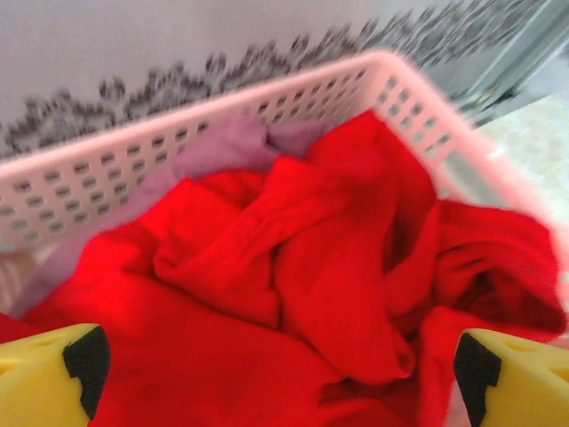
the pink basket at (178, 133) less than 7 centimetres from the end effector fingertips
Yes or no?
no
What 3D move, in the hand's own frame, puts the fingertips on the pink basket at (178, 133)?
left 6.3 centimetres; up 2.3 centimetres; forward 14.5 centimetres
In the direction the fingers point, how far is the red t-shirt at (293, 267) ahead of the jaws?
8.3 centimetres
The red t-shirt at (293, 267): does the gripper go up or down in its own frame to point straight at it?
down
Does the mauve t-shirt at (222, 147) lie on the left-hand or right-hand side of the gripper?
left
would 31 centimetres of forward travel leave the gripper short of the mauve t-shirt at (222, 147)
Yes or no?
no
